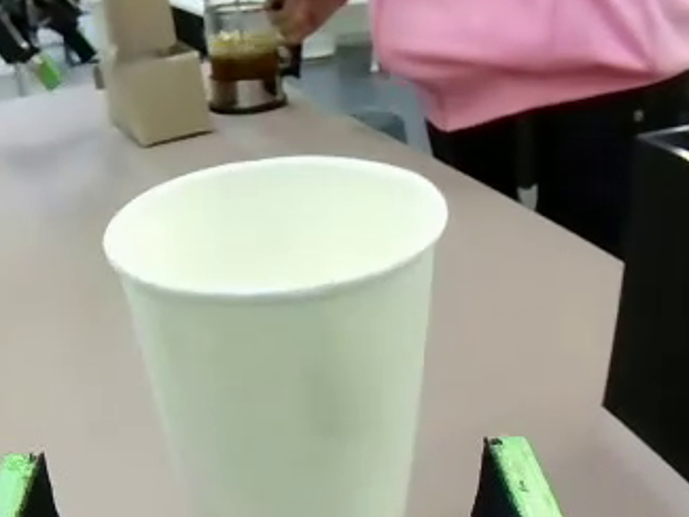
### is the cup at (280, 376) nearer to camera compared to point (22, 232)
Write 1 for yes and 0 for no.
1

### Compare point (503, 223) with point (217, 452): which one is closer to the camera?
point (217, 452)

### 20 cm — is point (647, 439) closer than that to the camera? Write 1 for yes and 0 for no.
0

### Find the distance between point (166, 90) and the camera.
81.2 cm

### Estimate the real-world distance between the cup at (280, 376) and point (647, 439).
25.1 cm

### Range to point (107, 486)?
33.7 cm

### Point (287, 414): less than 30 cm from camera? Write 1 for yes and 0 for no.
1

